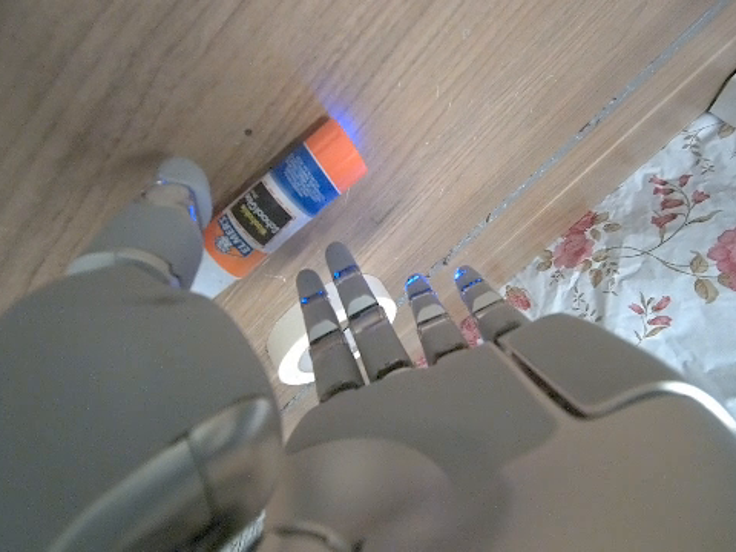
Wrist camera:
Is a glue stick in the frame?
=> Yes.
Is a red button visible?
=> No.
